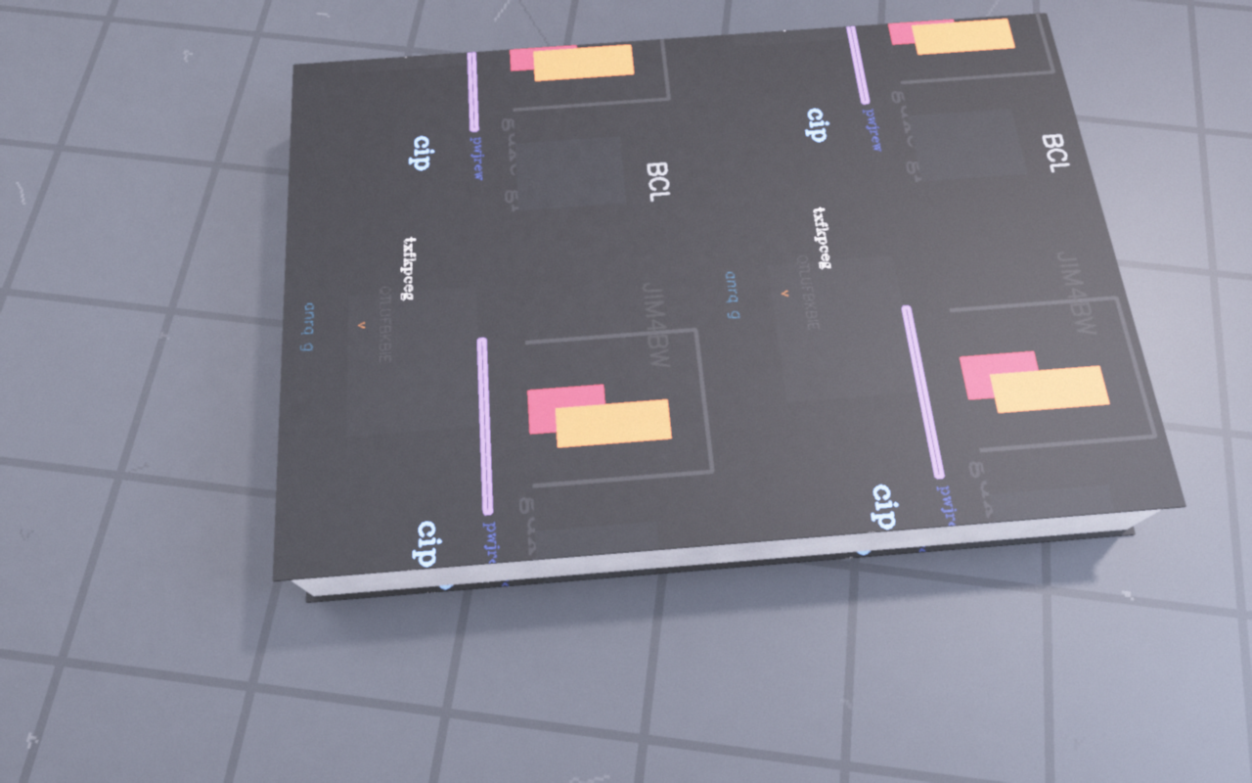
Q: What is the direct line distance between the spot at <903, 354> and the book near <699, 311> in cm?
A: 5.3 centimeters
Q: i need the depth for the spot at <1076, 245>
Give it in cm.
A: 28.6 centimeters
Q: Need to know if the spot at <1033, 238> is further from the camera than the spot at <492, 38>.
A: No
